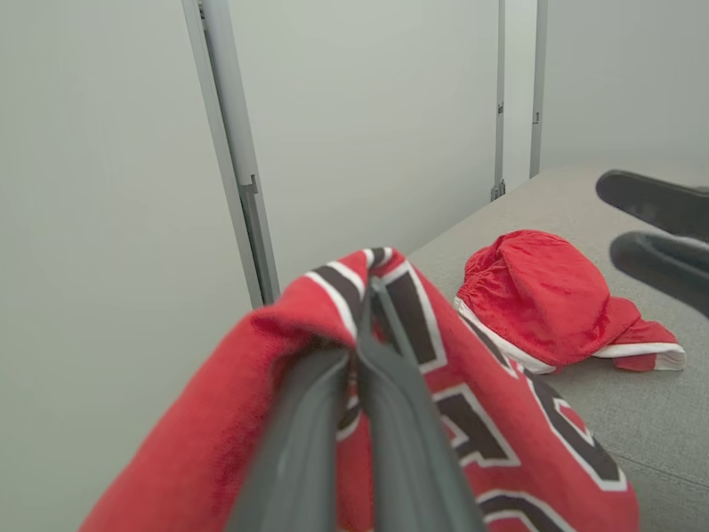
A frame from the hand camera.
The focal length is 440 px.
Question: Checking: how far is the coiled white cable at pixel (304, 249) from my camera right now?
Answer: not in the image

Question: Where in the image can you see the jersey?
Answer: (523, 449)

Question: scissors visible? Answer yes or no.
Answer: no

